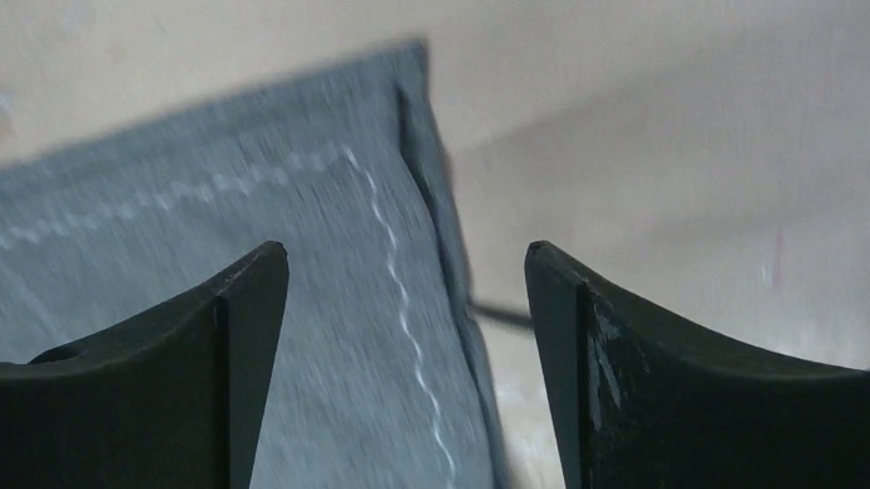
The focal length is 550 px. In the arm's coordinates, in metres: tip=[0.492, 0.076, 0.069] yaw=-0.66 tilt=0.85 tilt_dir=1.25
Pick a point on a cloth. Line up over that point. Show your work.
Cloth: at (25, 255)
Where the gripper would land: (463, 221)
Offset right in the picture ≈ -0.236 m
Offset up in the picture ≈ -0.031 m
Picture right, in the arm's axes = (cos(yaw), sin(yaw)) = (cos(-0.66), sin(-0.66)) = (0.790, -0.613)
Picture up, in the arm's axes = (-sin(yaw), cos(yaw)) = (0.613, 0.790)
Move = offset right · picture right + offset up · picture up = -0.236 · (0.790, -0.613) + (-0.031) · (0.613, 0.790) = (-0.205, 0.120) m
New position = tip + move = (0.492, 0.076) + (-0.205, 0.120) = (0.287, 0.196) m
Length of the move = √((-0.205)² + 0.120²) = 0.238 m
Lined up already (within 0.02 m)? 0.238 ≥ 0.02, so no
